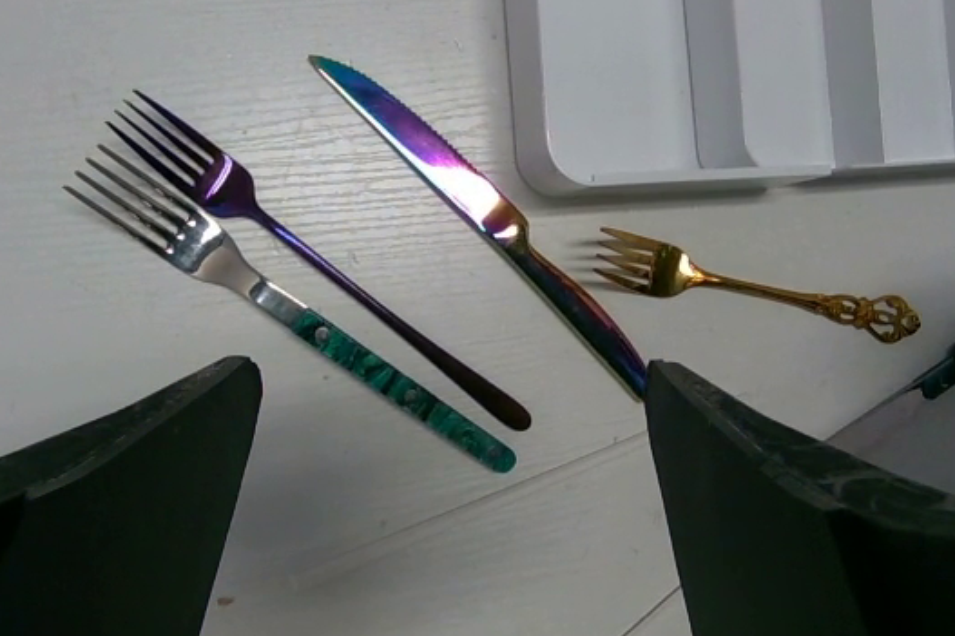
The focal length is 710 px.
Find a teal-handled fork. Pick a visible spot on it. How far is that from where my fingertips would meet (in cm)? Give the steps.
Where the fingertips would meet: at (448, 377), depth ~ 14.9 cm
Teal-handled fork: at (163, 221), depth ~ 28.7 cm
Forward = object depth - fingertip depth = 28.7 - 14.9 = 13.8 cm
Right of the fingertips ~ -12.0 cm
Down from the fingertips ~ -4.7 cm
Total distance = sqrt(forward**2 + right**2 + down**2) = sqrt(13.8**2 + (-12.0)**2 + (-4.7)**2) = 18.9 cm
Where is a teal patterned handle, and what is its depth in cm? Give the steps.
Position in the image: (312, 327)
Edges: (297, 318), (511, 467)
Apparent size = sqrt((511 - 297)**2 + (467 - 318)**2) = 261 px
Physical size ~ 11.5 cm
Depth = focal length * physical size / apparent size = 710 * 11.5 / 261 = 31.3 cm
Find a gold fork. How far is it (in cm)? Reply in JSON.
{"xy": [655, 267], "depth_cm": 34.1}
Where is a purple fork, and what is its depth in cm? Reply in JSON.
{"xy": [220, 185], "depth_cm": 29.2}
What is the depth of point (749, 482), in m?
0.094
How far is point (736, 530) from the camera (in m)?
0.099
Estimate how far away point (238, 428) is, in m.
0.141
